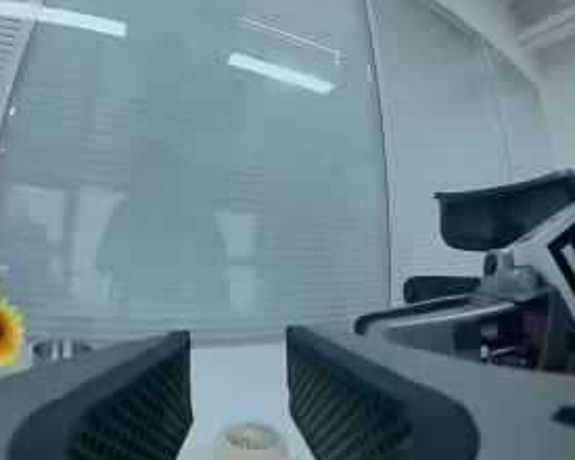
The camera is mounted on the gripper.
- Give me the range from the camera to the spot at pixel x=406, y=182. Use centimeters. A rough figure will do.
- I'd estimate 109 centimeters.
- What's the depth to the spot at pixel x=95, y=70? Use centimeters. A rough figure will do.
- Somewhere near 57 centimeters.
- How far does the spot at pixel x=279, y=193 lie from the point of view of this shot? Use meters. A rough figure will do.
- I'd say 0.82 meters.
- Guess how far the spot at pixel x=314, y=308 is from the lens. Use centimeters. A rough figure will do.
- Estimated at 87 centimeters.
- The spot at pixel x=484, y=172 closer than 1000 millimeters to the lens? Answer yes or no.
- No
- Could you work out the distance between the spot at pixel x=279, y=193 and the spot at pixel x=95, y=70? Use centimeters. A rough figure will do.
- I'd say 55 centimeters.
